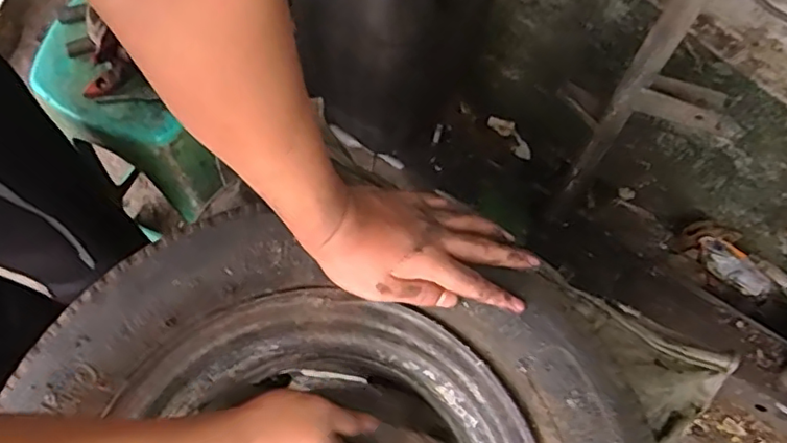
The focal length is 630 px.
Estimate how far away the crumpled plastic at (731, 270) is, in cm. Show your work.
Edges: (698, 240), (770, 291)
Actual size ~ 15.8 cm
Apparent size = sqrt((770 - 698)**2 + (291 - 240)**2) = 88 px
Depth = focal length * actual size / apparent size = 630 * 15.8 / 88 = 113.1 cm
